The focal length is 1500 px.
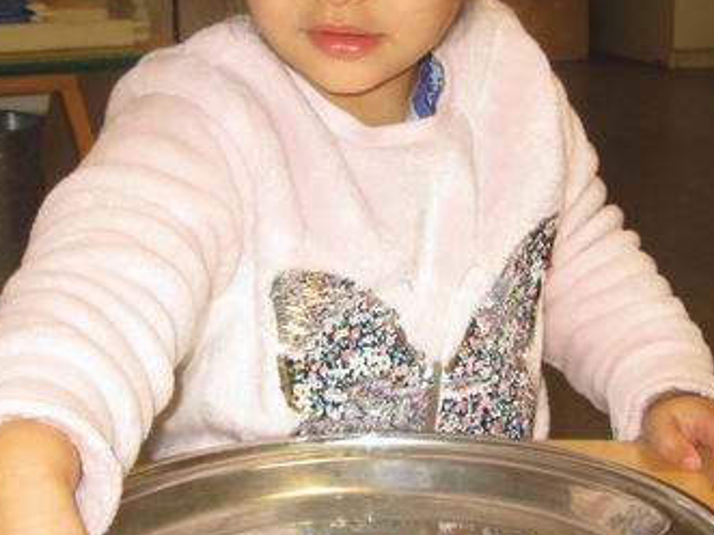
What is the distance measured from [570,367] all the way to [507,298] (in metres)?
0.06

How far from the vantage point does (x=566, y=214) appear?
1019 millimetres

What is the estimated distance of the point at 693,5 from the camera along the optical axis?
5.75 meters

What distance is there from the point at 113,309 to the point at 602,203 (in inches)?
20.1

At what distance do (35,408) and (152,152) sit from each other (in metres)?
0.29

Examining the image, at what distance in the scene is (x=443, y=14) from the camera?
87 centimetres

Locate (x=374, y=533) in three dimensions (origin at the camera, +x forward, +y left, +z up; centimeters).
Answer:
(65, -1, -12)

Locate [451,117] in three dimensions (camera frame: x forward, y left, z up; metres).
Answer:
(1.02, -0.06, 0.10)

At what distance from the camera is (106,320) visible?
2.10 feet

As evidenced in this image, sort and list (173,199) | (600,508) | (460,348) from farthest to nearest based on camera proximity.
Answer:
(460,348), (173,199), (600,508)

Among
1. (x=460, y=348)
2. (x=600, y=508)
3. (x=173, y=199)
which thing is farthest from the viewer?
(x=460, y=348)

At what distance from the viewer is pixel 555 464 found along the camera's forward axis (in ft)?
2.23

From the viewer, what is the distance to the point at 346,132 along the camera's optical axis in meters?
0.99

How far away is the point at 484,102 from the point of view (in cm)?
103

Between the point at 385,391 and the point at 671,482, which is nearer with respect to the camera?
the point at 671,482

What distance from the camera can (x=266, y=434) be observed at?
0.91 meters

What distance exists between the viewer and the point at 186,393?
93 centimetres

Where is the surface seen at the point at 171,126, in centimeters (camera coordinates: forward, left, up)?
(88, 11, 8)

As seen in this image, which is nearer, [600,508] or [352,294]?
[600,508]

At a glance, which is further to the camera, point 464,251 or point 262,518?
point 464,251

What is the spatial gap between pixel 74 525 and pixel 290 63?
1.43 ft

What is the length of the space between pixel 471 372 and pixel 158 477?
33cm

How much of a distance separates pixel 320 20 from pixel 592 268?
278 millimetres
